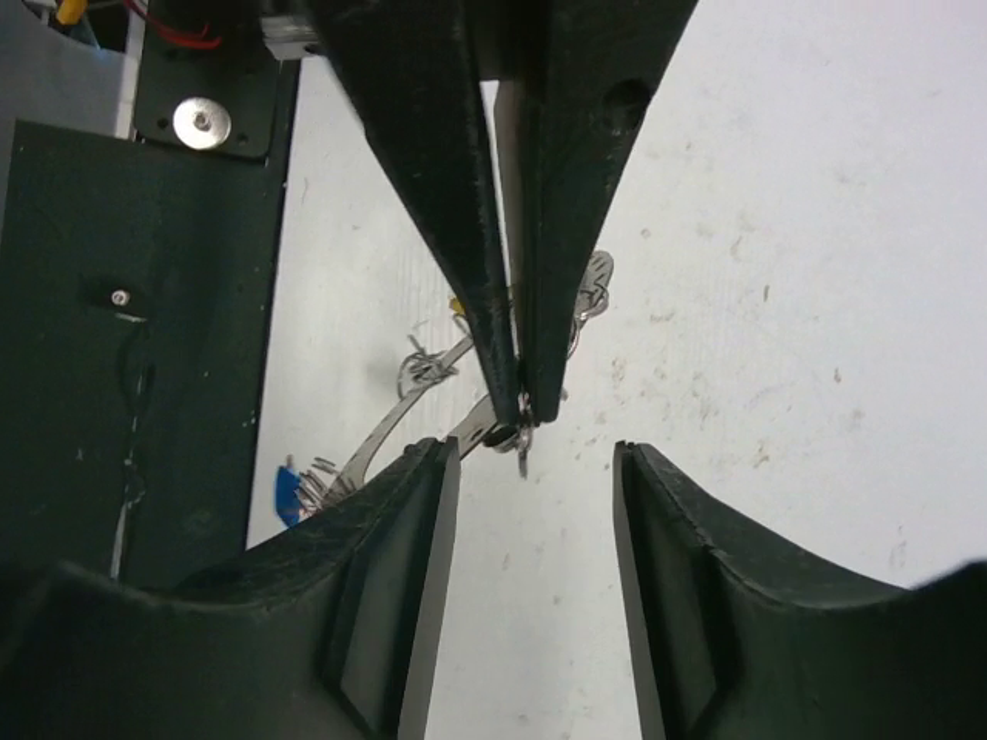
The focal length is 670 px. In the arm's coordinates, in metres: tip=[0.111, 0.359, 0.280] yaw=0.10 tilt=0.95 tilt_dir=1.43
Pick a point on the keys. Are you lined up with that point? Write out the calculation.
Keys: pixel (423, 367)
Spot straight below the gripper: (395, 415)
Gap right in the image ≈ 0.017 m
Gap up in the image ≈ 0.030 m
Image right, in the arm's axes = (cos(yaw), sin(yaw)) = (cos(0.10), sin(0.10)) = (0.995, 0.100)
Image up, in the arm's axes = (-sin(yaw), cos(yaw)) = (-0.100, 0.995)
Move = gap right × image right + gap up × image up = 0.017 × (0.995, 0.100) + 0.030 × (-0.100, 0.995) = (0.014, 0.032) m
Goal = tip + move = (0.111, 0.359) + (0.014, 0.032) = (0.125, 0.391) m
Length of the move = √(0.014² + 0.032²) = 0.035 m
Lined up (within 0.02 m)? 0.035 ≥ 0.02, so no
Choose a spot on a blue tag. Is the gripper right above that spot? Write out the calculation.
Blue tag: pixel (281, 497)
Spot straight below the gripper: (395, 415)
Gap right in the image ≈ -0.064 m
Gap up in the image ≈ -0.047 m
Image right, in the arm's axes = (cos(yaw), sin(yaw)) = (cos(0.10), sin(0.10)) = (0.995, 0.100)
Image up, in the arm's axes = (-sin(yaw), cos(yaw)) = (-0.100, 0.995)
Move = gap right × image right + gap up × image up = -0.064 × (0.995, 0.100) + (-0.047) × (-0.100, 0.995) = (-0.059, -0.053) m
Goal = tip + move = (0.111, 0.359) + (-0.059, -0.053) = (0.052, 0.306) m
Length of the move = √((-0.059)² + (-0.053)²) = 0.079 m
Lined up (within 0.02 m)? 0.079 ≥ 0.02, so no
